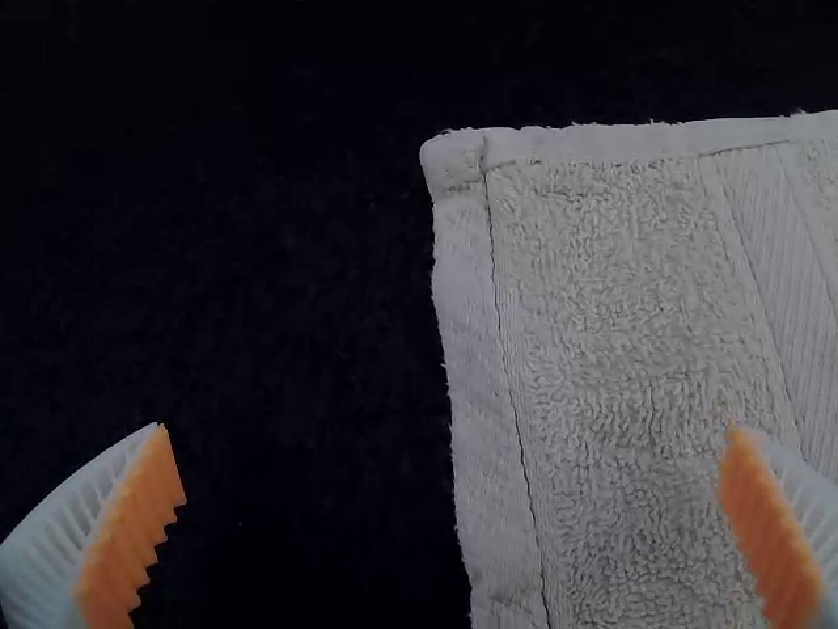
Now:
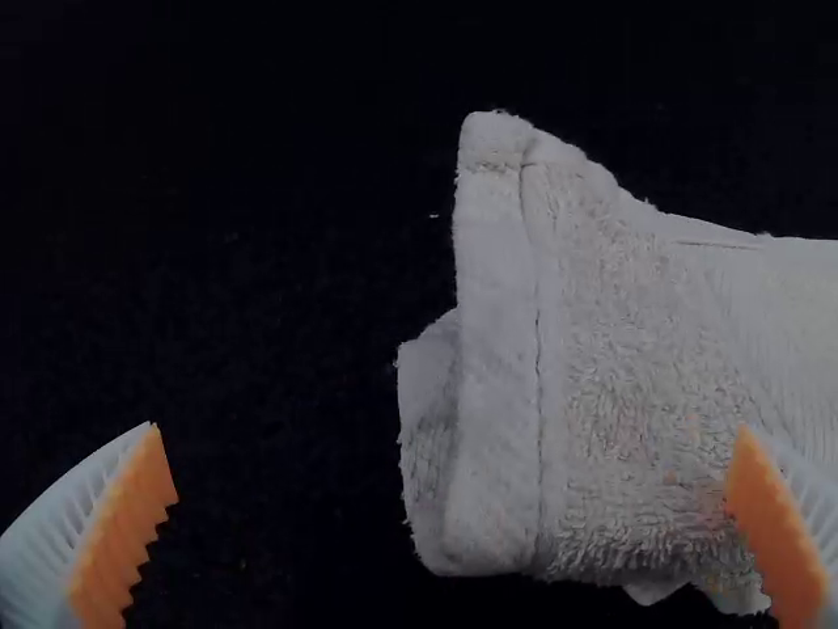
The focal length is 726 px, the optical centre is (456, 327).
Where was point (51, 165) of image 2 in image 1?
out of view
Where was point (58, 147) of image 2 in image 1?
out of view
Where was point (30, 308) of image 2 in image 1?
out of view
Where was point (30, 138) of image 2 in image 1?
out of view
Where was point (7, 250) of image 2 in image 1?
out of view
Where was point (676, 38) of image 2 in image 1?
out of view
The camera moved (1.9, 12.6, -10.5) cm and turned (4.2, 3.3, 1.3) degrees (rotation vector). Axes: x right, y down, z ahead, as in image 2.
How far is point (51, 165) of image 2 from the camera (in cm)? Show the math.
In image 1: out of view, so can't triangulate
Estimated depth ≈ 21.3 cm
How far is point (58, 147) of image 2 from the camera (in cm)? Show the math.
In image 1: out of view, so can't triangulate
Estimated depth ≈ 21.6 cm
